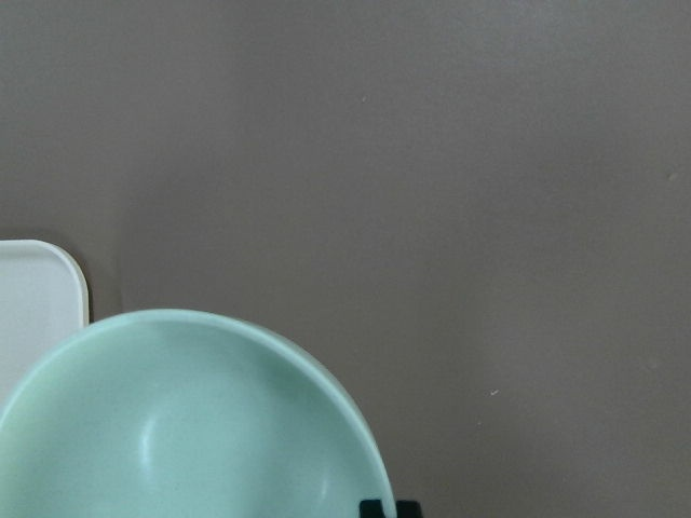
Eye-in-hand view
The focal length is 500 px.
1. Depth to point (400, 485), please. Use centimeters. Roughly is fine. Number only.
27
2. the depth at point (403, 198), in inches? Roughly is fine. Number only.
11
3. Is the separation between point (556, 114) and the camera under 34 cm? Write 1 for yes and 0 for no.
1
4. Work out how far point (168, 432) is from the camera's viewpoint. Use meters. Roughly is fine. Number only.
0.19
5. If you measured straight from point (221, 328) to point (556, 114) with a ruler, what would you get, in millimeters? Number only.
194
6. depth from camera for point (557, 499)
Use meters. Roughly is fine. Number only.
0.26
